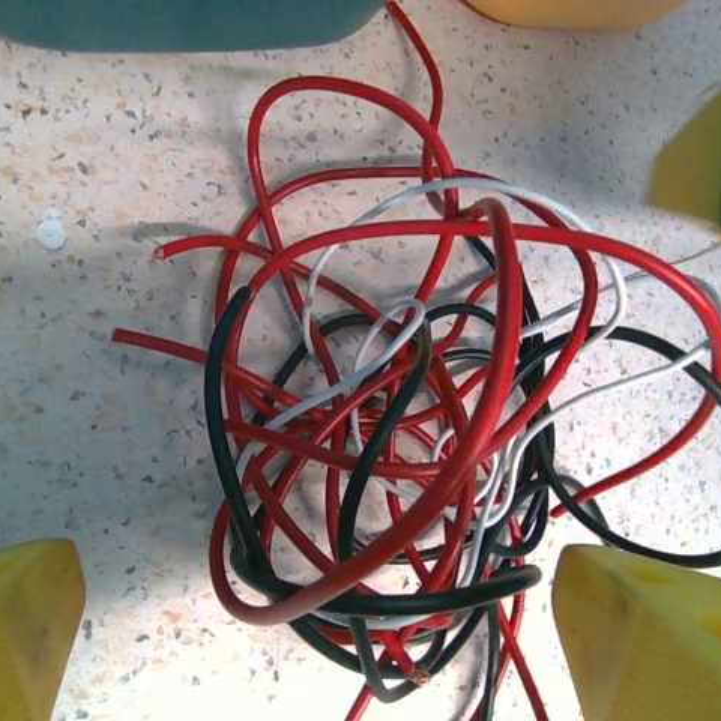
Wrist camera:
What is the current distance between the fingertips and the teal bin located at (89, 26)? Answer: 5.2 in
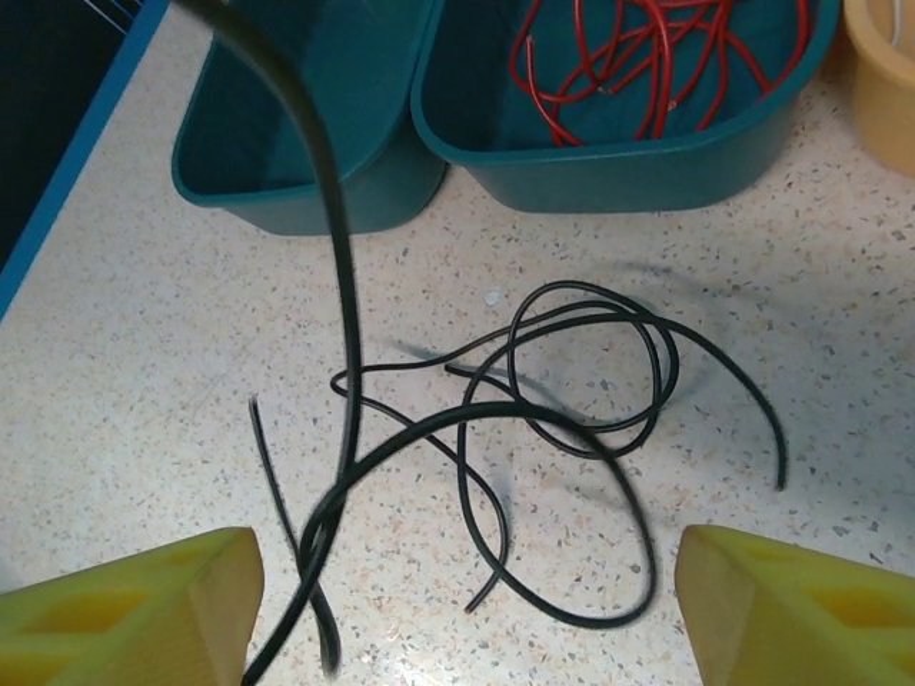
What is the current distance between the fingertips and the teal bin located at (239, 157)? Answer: 13.3 in
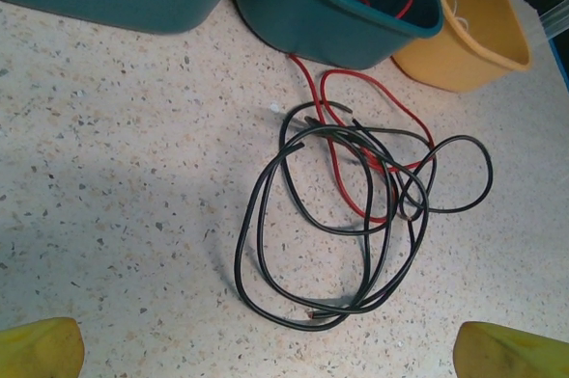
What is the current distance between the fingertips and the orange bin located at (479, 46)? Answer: 12.6 in
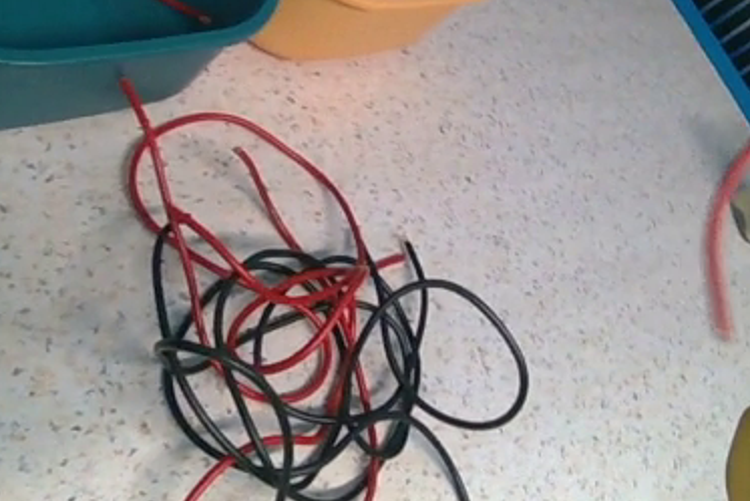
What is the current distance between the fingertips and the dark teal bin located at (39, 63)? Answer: 7.1 in
